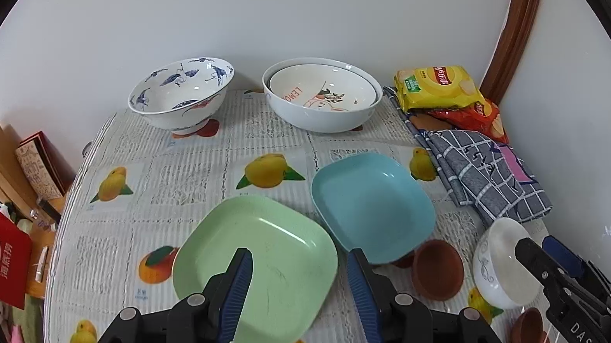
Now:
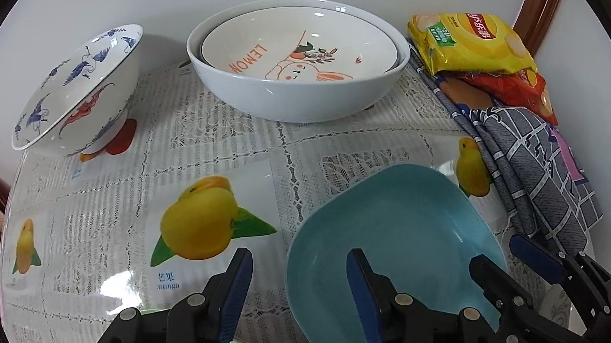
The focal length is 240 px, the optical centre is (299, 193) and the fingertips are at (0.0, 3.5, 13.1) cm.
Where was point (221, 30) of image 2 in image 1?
[279, 74]
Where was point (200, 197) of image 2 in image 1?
[267, 160]
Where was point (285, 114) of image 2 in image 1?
[312, 126]
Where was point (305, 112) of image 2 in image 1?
[323, 127]
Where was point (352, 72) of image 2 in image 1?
[351, 108]
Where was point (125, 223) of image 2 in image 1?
[217, 170]
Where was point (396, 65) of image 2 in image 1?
[373, 105]
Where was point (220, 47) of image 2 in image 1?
[279, 85]
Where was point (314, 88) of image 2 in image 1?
[328, 113]
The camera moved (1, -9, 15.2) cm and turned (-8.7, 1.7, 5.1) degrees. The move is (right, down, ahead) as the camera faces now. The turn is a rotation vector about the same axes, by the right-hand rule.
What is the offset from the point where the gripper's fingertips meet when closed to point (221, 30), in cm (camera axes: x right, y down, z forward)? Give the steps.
In image 1: (279, 74)
Lens distortion: too large to triangulate
Depth by eye ≈ 19.1 cm
Right of the camera ≈ -7.9 cm
Down from the camera ≈ -16.6 cm
Offset = (right, down, depth) − fingertips = (-7.9, -16.6, 19.1) − (0.0, 3.5, 13.1) = (-7.9, -20.1, 6.0) cm
Between the fingers? no
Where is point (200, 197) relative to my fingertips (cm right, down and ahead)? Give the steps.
In image 1: (267, 160)
Lens distortion: small
Without the rotation = (267, 160) rotated by (8.7, -1.7, -5.1) degrees = (254, 125)
Disparity in y = 125 − 197 = -72 px
Pixels from centre = 125 − 193 = -68 px
Depth = (focal length × move down − pixels from centre × move ahead) / disparity = (240 × (-9) − (-68) × 15.2) / (-72) = (-2160 − (-1033.6)) / (-72) = -1126.4 / (-72) = 15.6 cm
Right of the camera ≈ -6.9 cm
Down from the camera ≈ 0.3 cm
Offset = (right, down, depth) − fingertips = (-6.9, 0.3, 15.6) − (0.0, 3.5, 13.1) = (-6.9, -3.2, 2.5) cm
Between the fingers? no
